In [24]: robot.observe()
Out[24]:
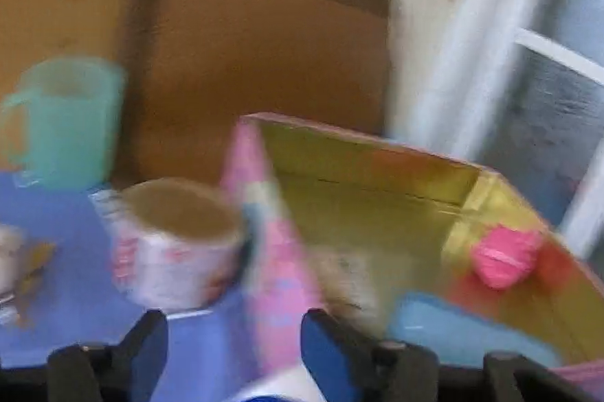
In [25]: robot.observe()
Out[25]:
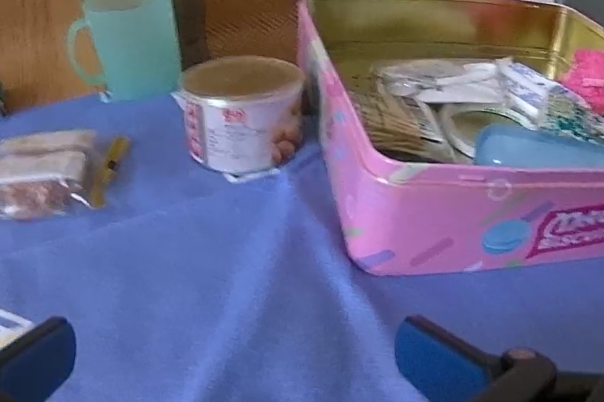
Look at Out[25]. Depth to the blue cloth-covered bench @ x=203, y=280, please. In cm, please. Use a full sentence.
The blue cloth-covered bench @ x=203, y=280 lies at roughly 25.8 cm from the camera.
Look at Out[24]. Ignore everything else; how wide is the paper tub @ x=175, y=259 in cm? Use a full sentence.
The breadth of the paper tub @ x=175, y=259 is about 9.2 cm.
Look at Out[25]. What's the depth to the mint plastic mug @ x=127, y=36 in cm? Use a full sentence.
As far as I can tell, the mint plastic mug @ x=127, y=36 is 42.0 cm from the camera.
